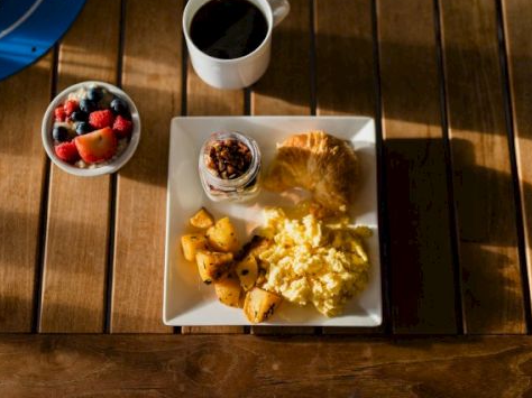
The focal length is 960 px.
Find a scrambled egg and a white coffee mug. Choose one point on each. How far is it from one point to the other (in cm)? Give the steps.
Scrambled egg: pixel (314, 260), depth ~ 95.2 cm
White coffee mug: pixel (247, 62), depth ~ 96.3 cm
Difference in the image plane ~ 21.0 cm
Depth difference = 96.3 - 95.2 = 1.1 cm
Distance = sqrt(difference in the image plane**2 + depth difference**2) = sqrt(21.0**2 + 1.1**2) = 21.0 cm
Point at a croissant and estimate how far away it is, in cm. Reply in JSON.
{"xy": [315, 168], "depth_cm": 96.7}
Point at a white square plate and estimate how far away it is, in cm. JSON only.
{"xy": [250, 215], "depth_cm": 99.7}
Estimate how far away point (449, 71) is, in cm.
105.0
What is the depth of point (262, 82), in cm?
104.7
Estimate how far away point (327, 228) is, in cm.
97.3
